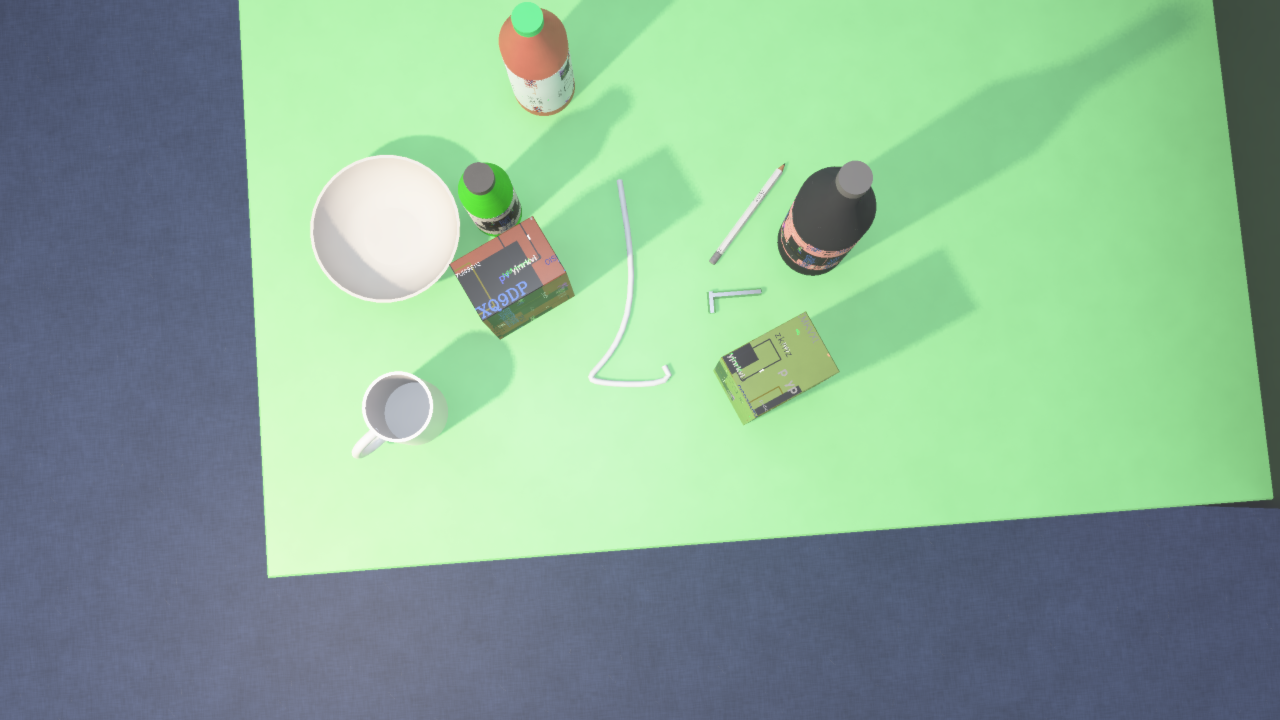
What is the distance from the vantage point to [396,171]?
1432mm

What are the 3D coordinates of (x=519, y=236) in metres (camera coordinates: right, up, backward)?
(-0.117, 0.120, -1.289)

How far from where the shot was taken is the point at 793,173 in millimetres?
1458

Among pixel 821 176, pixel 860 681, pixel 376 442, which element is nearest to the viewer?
pixel 821 176

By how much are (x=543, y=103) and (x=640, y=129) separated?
0.12 m

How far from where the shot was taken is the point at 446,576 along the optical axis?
2.30 meters

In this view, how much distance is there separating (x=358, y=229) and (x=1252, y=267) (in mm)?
965

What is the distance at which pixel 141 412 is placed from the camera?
7.652ft

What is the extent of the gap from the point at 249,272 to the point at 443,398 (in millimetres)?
1070

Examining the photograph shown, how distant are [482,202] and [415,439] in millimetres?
249

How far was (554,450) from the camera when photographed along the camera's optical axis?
1430mm

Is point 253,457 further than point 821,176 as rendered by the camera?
Yes

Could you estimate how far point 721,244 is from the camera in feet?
4.74

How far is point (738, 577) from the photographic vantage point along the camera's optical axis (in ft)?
7.55

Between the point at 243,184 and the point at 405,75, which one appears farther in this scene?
the point at 243,184

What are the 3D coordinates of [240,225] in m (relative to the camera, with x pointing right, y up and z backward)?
(-0.710, 0.239, -2.363)

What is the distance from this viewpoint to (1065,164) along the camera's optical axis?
1.46m

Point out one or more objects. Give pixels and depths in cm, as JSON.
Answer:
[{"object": "hex key", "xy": [729, 294], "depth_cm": 143.8}, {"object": "bowl", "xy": [385, 228], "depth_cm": 144.9}]
